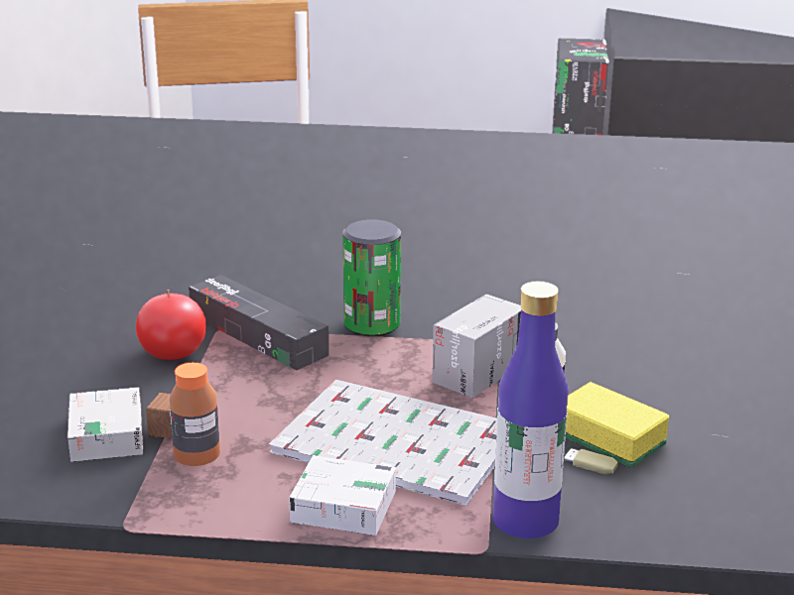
Q: Estimate the distance between the camera and the plug located at x=592, y=461. Reply in plain English.
A: Roughly 1.26 m from the viewpoint.
Q: Estimate the distance between the camera and the bottle located at x=531, y=422. Reply in plain English.
A: Roughly 1.11 m from the viewpoint.
Q: Estimate the distance between the camera and the spot at x=293, y=454. Reply in plain English.
A: Roughly 1.27 m from the viewpoint.
Q: Estimate the distance between the camera and the spot at x=119, y=368. Reply in plain English.
A: Roughly 1.44 m from the viewpoint.
Q: Estimate the distance between the camera and the box located at x=261, y=322. Reply in plain English.
A: Roughly 1.45 m from the viewpoint.
